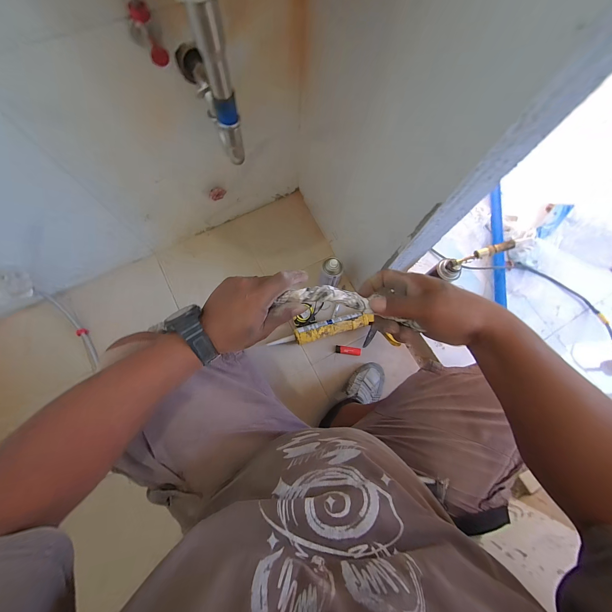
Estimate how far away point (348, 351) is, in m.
0.834
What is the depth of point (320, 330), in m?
0.799
